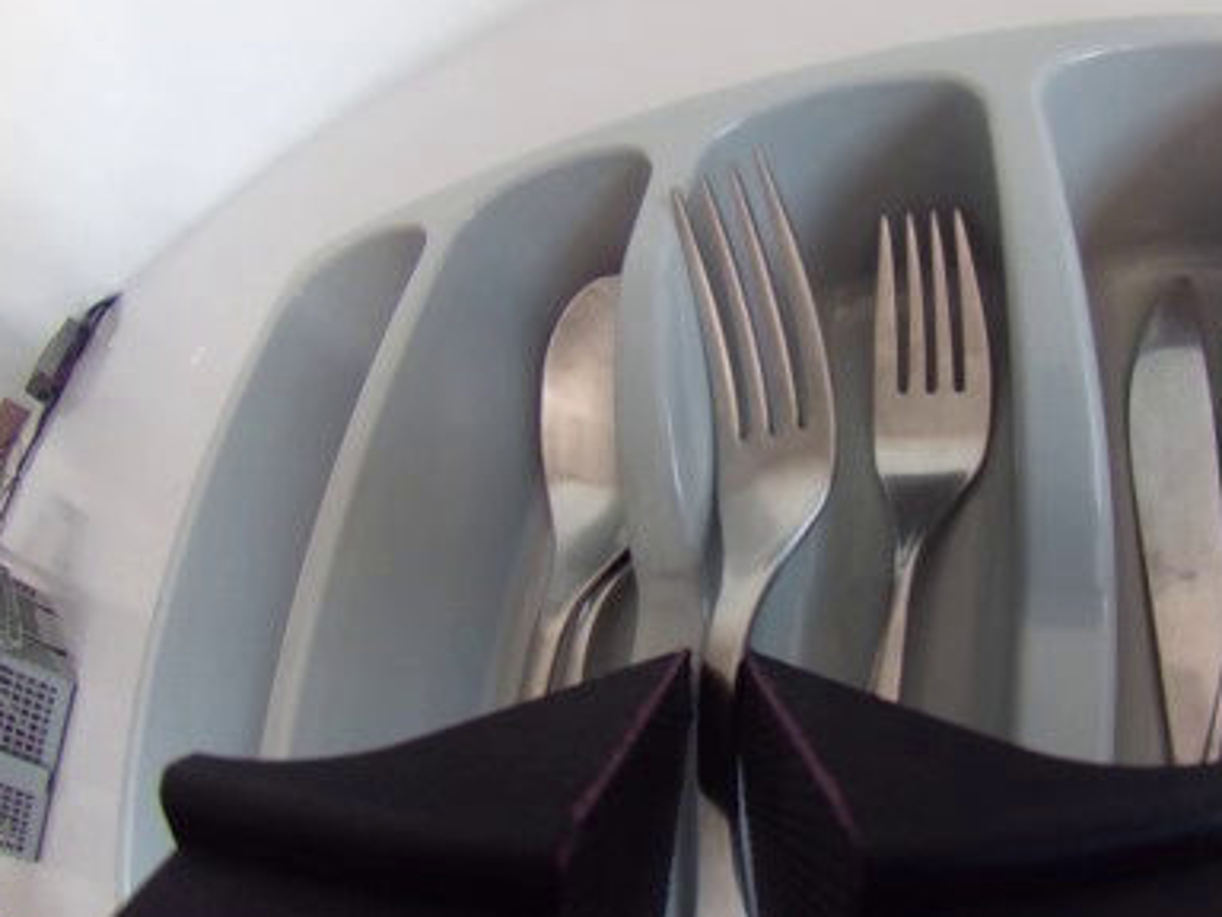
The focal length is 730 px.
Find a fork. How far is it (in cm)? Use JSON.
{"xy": [930, 348], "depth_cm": 13.5}
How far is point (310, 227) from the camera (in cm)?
39.9
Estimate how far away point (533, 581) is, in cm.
16.7
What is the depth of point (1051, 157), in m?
0.095
